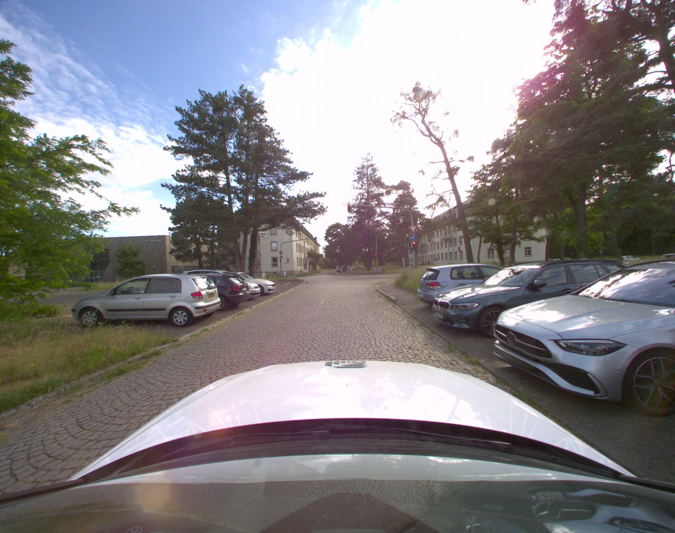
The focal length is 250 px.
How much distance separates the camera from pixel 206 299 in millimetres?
7574

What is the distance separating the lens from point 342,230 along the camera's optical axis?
6479 cm

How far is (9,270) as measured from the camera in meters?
7.55

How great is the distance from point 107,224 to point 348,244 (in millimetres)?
42719

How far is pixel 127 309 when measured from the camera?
7091 mm

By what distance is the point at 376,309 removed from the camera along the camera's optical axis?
29.1 ft

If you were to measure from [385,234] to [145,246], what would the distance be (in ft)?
174

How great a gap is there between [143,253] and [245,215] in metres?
32.4

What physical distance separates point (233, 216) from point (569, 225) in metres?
28.1

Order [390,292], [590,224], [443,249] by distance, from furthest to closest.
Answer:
[443,249]
[390,292]
[590,224]

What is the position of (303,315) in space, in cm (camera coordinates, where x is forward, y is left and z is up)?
(805, 122, -159)

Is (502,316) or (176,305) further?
(176,305)

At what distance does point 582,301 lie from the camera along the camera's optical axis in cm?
346

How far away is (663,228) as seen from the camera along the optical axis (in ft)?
28.1

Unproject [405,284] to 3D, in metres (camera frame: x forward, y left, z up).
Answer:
(15.01, -3.74, -1.13)

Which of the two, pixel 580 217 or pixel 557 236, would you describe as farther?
pixel 557 236

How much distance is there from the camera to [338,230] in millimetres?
64595

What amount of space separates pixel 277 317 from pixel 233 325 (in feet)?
4.33

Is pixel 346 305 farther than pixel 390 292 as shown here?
No

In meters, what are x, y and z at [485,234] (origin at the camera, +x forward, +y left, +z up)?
(32.80, -18.61, 3.88)

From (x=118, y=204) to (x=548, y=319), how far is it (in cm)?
1251

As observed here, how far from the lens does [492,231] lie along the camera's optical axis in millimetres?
28946

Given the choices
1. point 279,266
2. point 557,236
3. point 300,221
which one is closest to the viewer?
point 557,236
